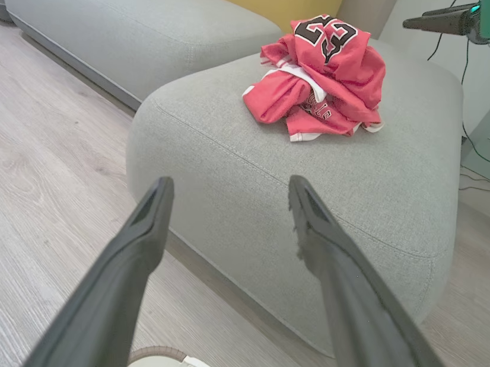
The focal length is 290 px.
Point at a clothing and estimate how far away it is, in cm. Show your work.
Pixel: (321, 78)
Endpoints: (254, 83), (385, 70)
Size in the image = sqrt((385 - 254)^2 + (83 - 70)^2) = 132 px
True size ≈ 19.7 cm
Depth = focal length * true size / size in the image = 290 * 19.7 / 132 = 43.3 cm
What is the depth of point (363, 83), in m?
0.437
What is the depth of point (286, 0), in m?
1.107
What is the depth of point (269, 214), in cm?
39.6
